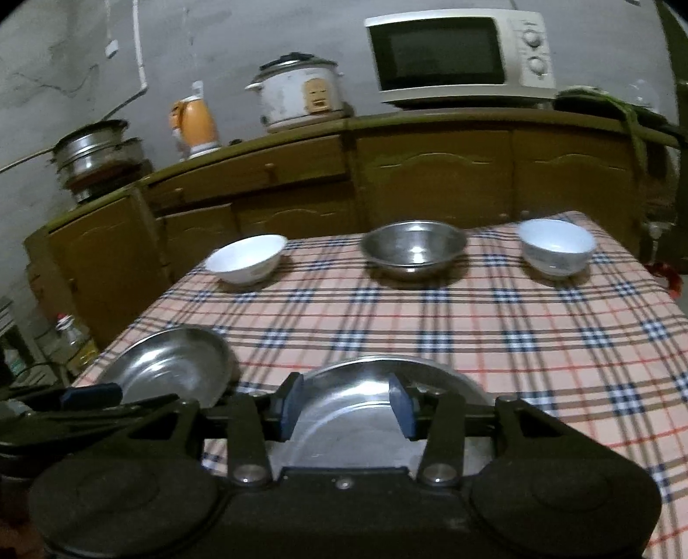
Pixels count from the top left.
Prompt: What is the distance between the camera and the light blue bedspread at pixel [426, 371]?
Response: Light blue bedspread not found

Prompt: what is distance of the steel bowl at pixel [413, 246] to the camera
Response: 541 millimetres

